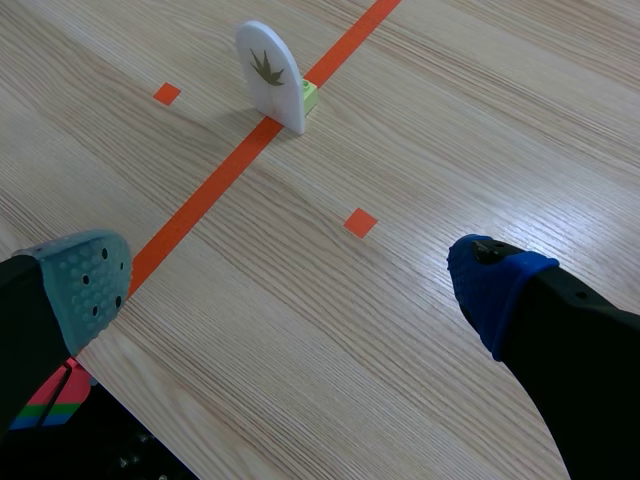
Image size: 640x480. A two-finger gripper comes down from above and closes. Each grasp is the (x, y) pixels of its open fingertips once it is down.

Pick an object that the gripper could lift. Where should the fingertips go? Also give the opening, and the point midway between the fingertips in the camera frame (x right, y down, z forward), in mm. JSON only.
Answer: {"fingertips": [[209, 61], [329, 71]], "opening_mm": 89, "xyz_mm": [-41, -125, 283]}

